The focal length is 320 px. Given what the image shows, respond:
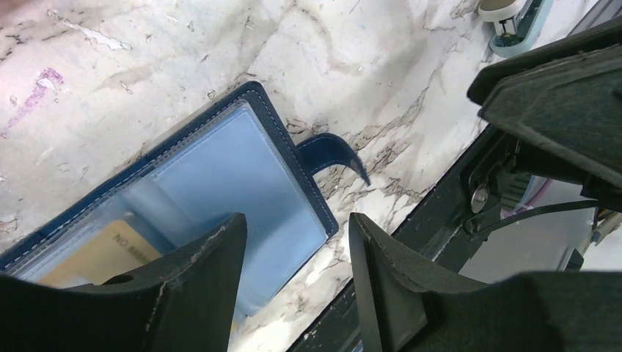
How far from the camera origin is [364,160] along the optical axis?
20.6 cm

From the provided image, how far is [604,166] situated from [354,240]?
0.090 m

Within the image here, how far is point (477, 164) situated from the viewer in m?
0.290

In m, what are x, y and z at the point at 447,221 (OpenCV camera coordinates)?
(0.124, 0.039, 0.295)

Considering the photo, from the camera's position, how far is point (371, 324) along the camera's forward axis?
99 mm

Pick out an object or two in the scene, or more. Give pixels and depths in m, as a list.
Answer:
- gold credit card (103, 252): 0.116 m

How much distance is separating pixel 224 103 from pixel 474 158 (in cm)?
24.2

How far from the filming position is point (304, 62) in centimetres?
16.0

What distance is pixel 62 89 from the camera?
0.350ft

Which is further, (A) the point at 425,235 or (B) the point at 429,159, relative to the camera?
(A) the point at 425,235

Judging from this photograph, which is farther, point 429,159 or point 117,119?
point 429,159

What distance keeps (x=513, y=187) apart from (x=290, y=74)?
327 mm

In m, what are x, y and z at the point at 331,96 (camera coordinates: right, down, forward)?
(0.009, -0.046, 0.176)

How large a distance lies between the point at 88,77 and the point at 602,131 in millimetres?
174

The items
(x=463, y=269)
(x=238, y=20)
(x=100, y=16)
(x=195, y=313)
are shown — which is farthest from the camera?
(x=463, y=269)

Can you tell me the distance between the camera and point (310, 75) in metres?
0.165

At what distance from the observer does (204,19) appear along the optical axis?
5.01 inches

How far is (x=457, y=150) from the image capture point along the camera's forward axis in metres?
0.274
